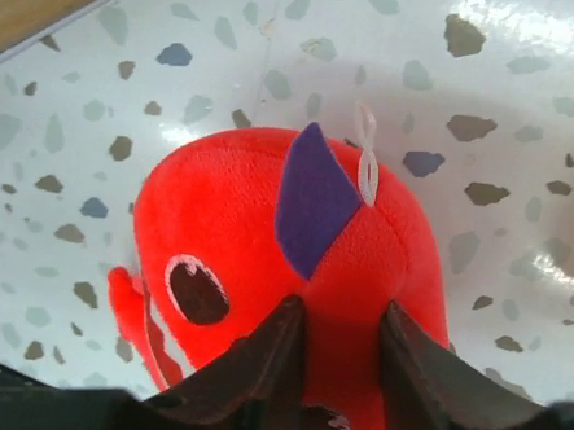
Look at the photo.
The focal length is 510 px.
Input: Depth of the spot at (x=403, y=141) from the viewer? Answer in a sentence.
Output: Along the camera's viewing axis, the spot at (x=403, y=141) is 23.4 cm out.
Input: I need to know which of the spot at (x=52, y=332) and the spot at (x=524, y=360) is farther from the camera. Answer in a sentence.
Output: Looking at the spot at (x=52, y=332) and the spot at (x=524, y=360), the one further back is the spot at (x=52, y=332).
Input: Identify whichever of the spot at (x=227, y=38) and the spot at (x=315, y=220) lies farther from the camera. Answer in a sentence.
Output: Of the spot at (x=227, y=38) and the spot at (x=315, y=220), the more distant from the viewpoint is the spot at (x=227, y=38).
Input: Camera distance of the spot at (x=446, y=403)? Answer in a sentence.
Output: The range from the camera to the spot at (x=446, y=403) is 6.8 cm.
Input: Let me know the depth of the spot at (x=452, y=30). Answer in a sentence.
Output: From where the picture was taken, the spot at (x=452, y=30) is about 21.6 cm away.
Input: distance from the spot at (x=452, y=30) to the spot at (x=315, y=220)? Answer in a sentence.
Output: The direct distance between the spot at (x=452, y=30) and the spot at (x=315, y=220) works out to 12.7 cm.
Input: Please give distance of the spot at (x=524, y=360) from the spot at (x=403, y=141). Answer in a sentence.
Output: The direct distance between the spot at (x=524, y=360) and the spot at (x=403, y=141) works out to 12.2 cm.
